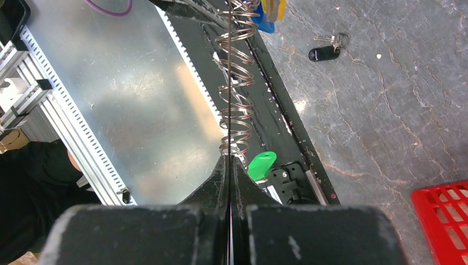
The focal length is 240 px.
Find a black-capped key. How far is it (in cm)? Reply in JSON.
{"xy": [324, 53], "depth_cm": 38.8}
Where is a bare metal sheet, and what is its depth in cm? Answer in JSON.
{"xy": [114, 57], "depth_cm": 52.5}
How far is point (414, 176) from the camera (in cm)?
40.5
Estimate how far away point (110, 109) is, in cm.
57.5
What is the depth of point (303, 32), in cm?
39.2
